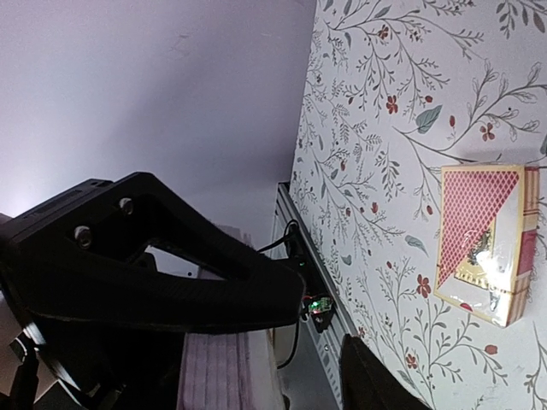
### Pixel x=424, y=120: less than 3.6 inches from camera?
no

### Tell which is farther away: pixel x=91, y=382 or pixel x=242, y=146.
pixel x=242, y=146

### I want to know how far pixel x=45, y=212 is from pixel x=205, y=327. [inches]
2.6 inches

### Is pixel x=497, y=146 nearer to the point the photo was taken from than pixel x=205, y=327?
no

